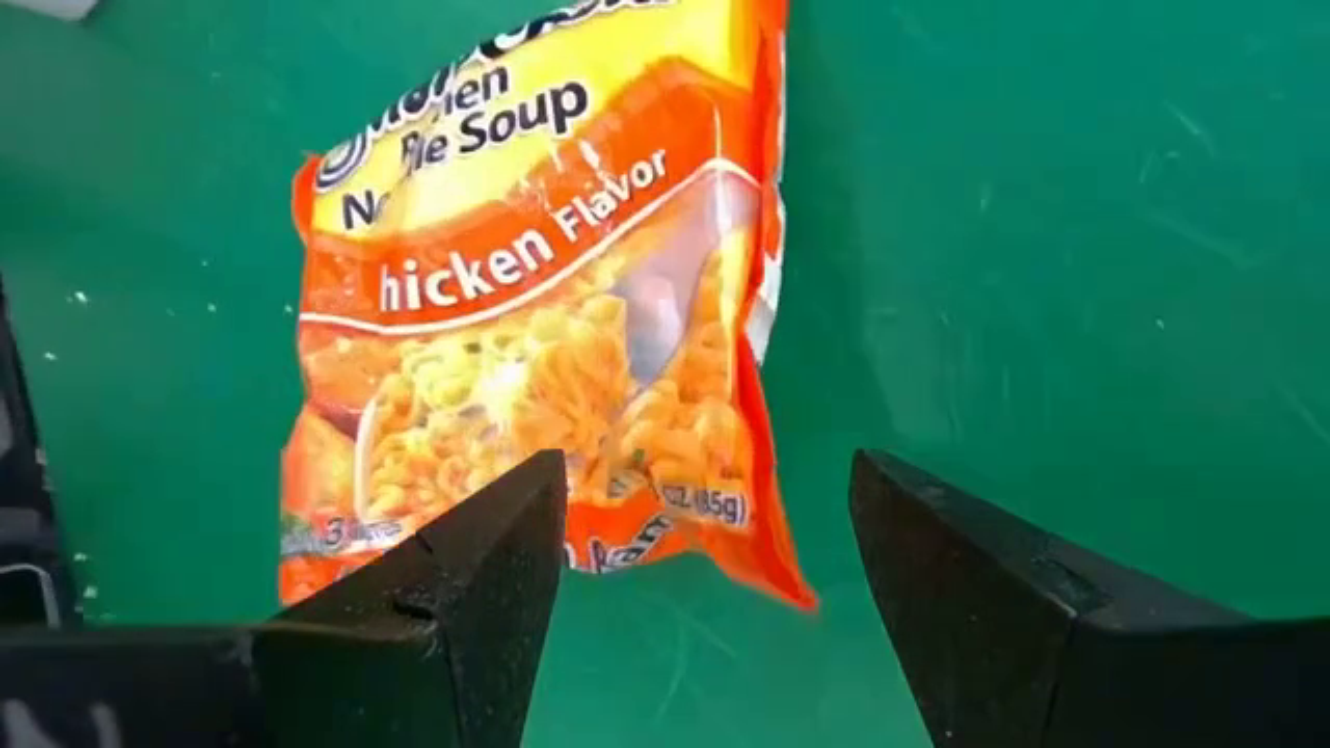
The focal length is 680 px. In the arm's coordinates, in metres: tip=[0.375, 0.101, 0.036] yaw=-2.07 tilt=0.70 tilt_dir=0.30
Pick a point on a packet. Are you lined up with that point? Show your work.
Packet: pixel (543, 217)
Going straight down, the gripper lands at: (727, 489)
Error right in the image ≈ -0.030 m
Error up in the image ≈ 0.047 m
Image right, in the arm's axes = (cos(yaw), sin(yaw)) = (cos(-2.07), sin(-2.07)) = (-0.479, -0.878)
Image up, in the arm's axes = (-sin(yaw), cos(yaw)) = (0.878, -0.479)
Move = error right × image right + error up × image up = -0.030 × (-0.479, -0.878) + 0.047 × (0.878, -0.479) = (0.056, 0.004) m
Goal = tip + move = (0.375, 0.101) + (0.056, 0.004) = (0.431, 0.105) m
Distance to move = √(0.056² + 0.004²) = 0.056 m
Lined up (within 0.02 m)? 0.056 ≥ 0.02, so no
